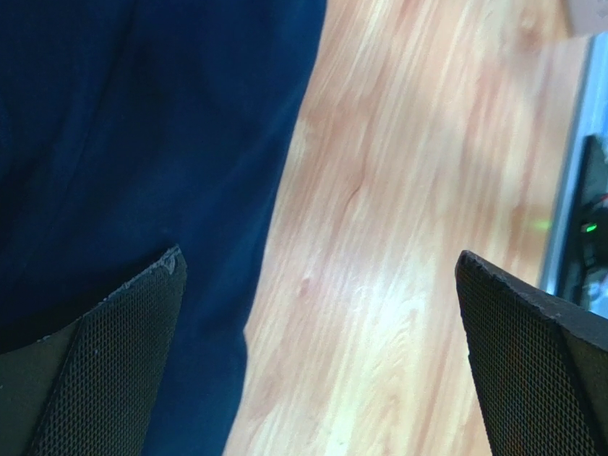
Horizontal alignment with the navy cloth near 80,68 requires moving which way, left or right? The answer is left.
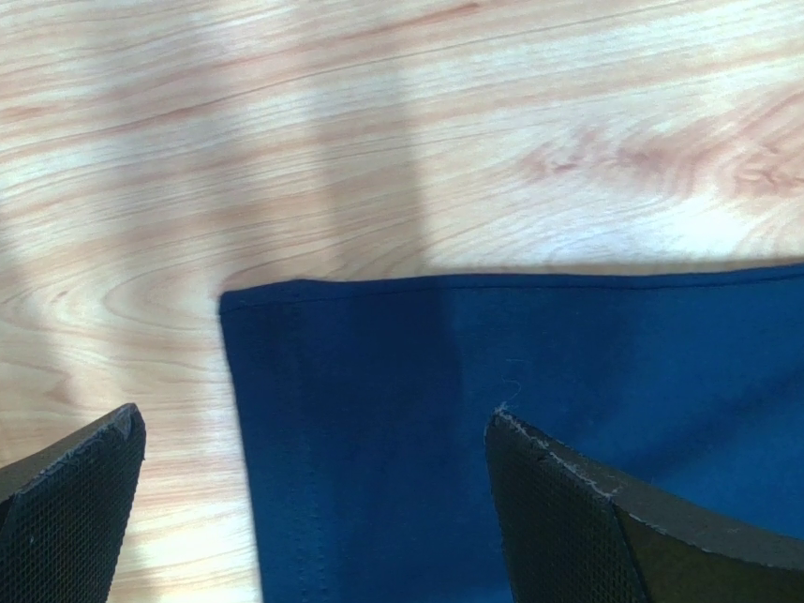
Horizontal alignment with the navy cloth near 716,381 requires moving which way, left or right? The answer is right.
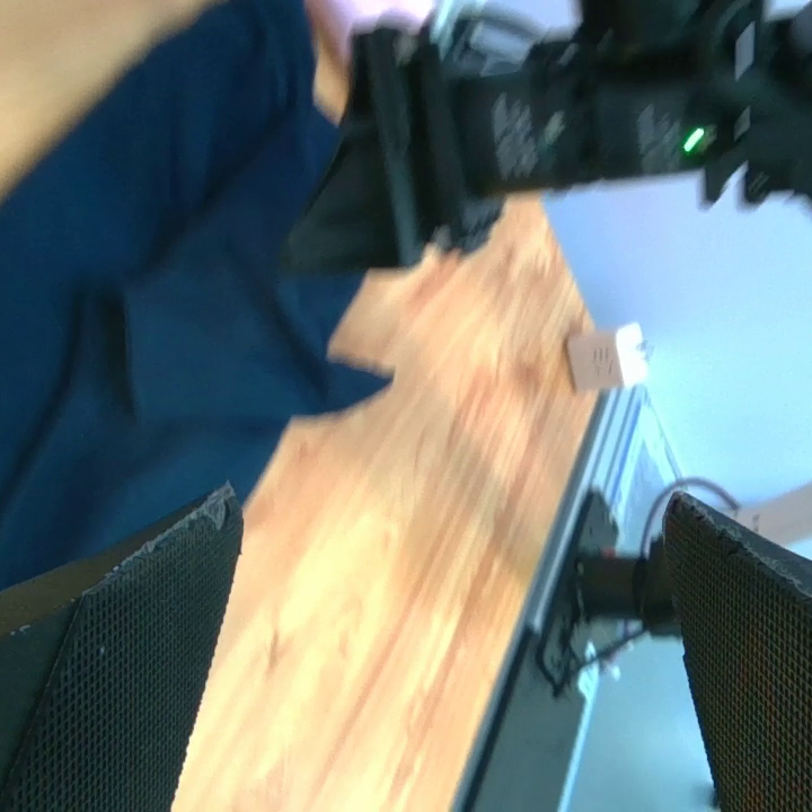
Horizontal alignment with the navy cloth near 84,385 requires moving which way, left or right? The answer is left.
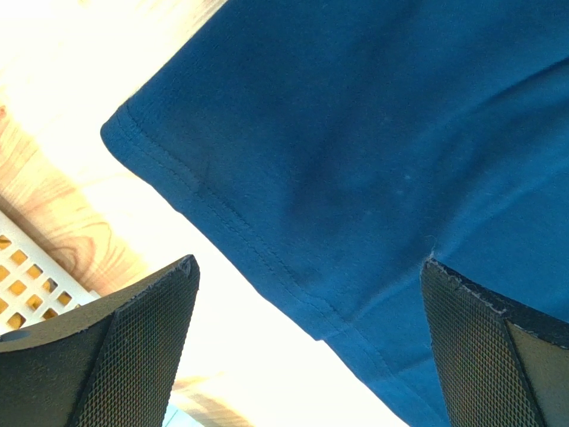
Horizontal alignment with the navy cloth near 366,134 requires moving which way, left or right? The answer is right.
